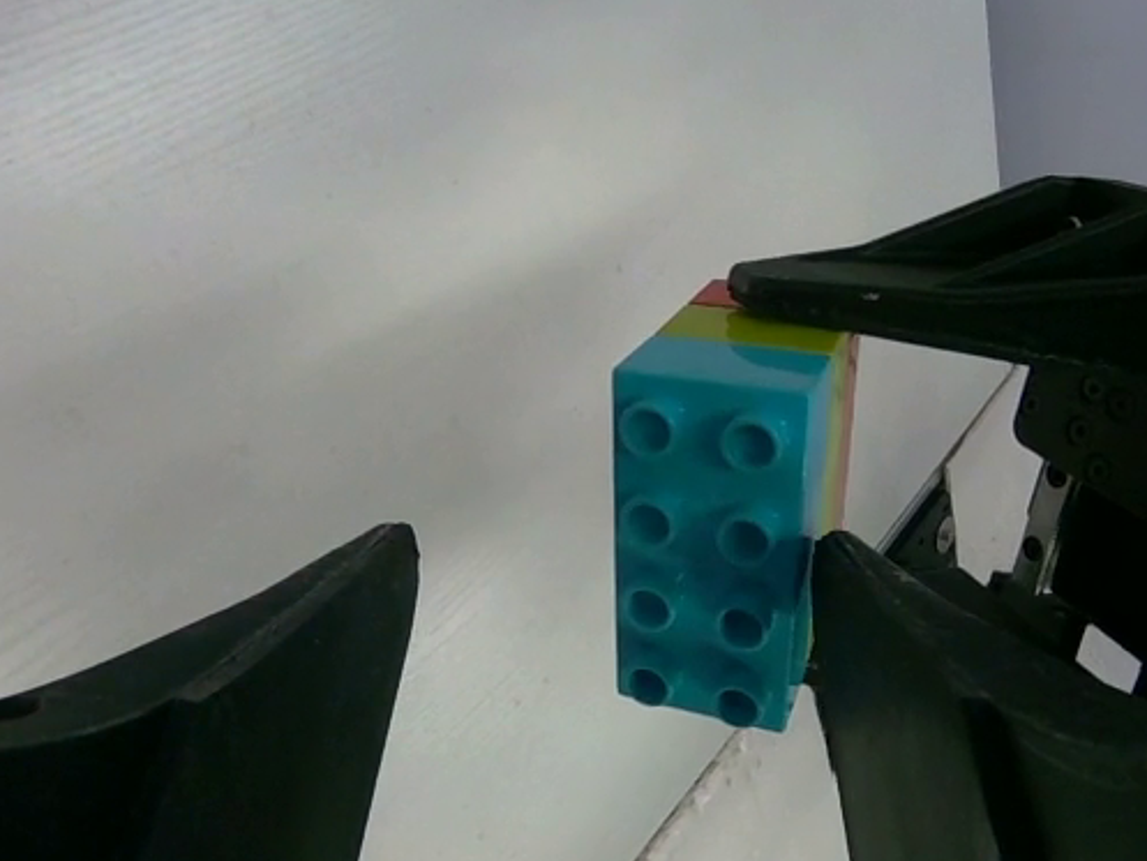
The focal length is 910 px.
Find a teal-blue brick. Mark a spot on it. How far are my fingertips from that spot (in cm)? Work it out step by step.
Where the fingertips would meet: pixel (608, 546), depth: about 14.9 cm
Teal-blue brick: pixel (721, 423), depth: about 13.6 cm
Forward = object depth - fingertip depth = 13.6 - 14.9 = -1.3 cm
Right of the fingertips: about 1.7 cm
Down from the fingertips: about -2.0 cm
Distance = sqrt(forward^2 + right^2 + down^2) = sqrt((-1.3)^2 + 1.7^2 + (-2.0)^2) = 2.9 cm
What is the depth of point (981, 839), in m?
0.073
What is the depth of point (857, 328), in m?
0.154
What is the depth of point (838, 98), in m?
0.488
